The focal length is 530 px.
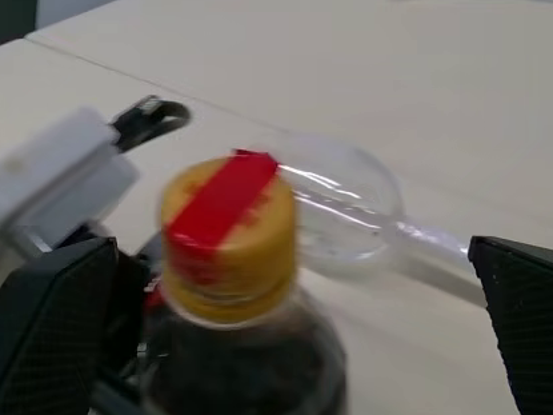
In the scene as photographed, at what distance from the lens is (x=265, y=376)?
0.427ft

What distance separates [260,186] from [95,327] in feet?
0.15

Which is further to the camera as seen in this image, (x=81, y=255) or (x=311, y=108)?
(x=311, y=108)

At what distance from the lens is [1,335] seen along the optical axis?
2.47 inches

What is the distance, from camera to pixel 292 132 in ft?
1.44

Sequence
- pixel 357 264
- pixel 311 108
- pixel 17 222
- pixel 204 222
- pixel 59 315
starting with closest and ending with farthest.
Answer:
1. pixel 59 315
2. pixel 204 222
3. pixel 17 222
4. pixel 357 264
5. pixel 311 108

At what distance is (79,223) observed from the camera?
163mm

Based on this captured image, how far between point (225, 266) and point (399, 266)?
230 millimetres

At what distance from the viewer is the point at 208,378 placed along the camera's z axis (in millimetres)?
128

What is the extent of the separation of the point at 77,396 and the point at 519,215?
12.93 inches

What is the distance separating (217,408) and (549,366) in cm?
8.0

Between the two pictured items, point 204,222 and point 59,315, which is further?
point 204,222

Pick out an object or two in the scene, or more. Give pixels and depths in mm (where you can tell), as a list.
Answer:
- cap [227, 232]: 104 mm
- bottle [240, 391]: 130 mm
- wine glass [353, 204]

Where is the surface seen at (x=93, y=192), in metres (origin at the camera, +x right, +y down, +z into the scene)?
(-0.059, -0.005, 0.164)

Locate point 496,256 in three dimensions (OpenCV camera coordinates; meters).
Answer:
(0.039, 0.009, 0.097)

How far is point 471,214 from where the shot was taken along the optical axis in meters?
0.35

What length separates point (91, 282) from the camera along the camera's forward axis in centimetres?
8.6

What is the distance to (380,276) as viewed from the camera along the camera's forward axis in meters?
0.31
